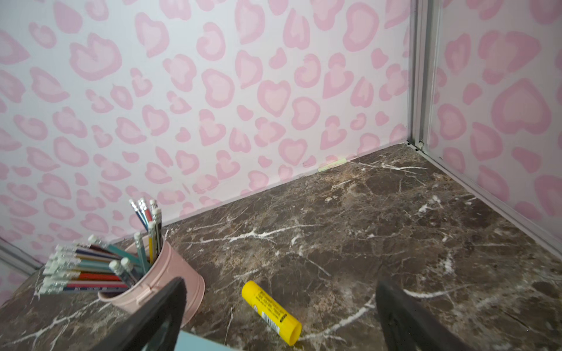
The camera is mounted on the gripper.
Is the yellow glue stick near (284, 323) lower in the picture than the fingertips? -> Yes
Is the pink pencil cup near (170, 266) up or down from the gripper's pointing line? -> down
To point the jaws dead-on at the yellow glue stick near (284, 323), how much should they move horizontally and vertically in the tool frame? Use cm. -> right 0.5, down 17.3
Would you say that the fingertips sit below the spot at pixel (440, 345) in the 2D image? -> No
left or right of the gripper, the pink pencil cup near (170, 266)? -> left
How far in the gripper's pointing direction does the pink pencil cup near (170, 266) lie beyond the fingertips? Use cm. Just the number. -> 14.1
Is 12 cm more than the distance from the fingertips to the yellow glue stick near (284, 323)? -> No
